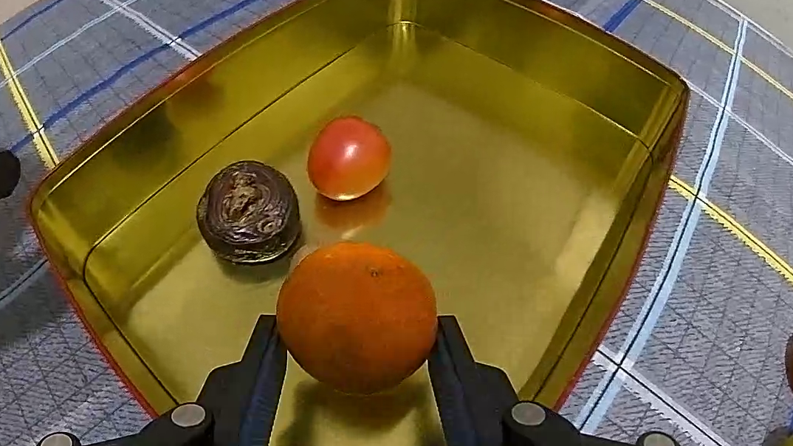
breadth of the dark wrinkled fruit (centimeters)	4.0
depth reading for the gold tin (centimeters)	20.9
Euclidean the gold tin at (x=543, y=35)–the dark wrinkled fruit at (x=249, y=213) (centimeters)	17.1
